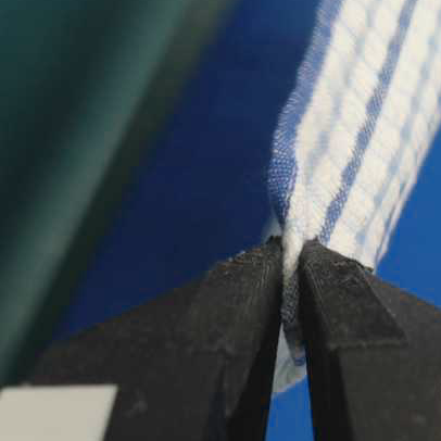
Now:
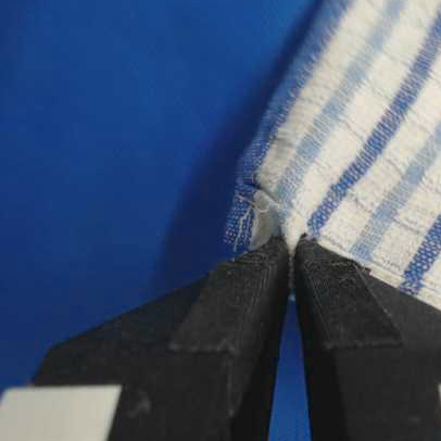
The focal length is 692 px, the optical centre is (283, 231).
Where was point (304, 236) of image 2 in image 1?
moved
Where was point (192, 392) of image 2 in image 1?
on the gripper
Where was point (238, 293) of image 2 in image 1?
on the gripper
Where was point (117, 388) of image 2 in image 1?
on the gripper
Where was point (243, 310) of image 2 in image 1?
on the gripper
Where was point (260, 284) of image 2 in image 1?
on the gripper
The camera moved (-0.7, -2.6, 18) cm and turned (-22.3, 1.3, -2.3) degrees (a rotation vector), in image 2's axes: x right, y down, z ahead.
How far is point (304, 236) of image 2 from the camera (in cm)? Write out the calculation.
In image 1: it moved, so can't triangulate
Depth ≈ 16.0 cm
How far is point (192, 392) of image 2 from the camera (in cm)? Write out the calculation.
In image 1: it moves with the camera, so can't triangulate
Depth ≈ 7.8 cm
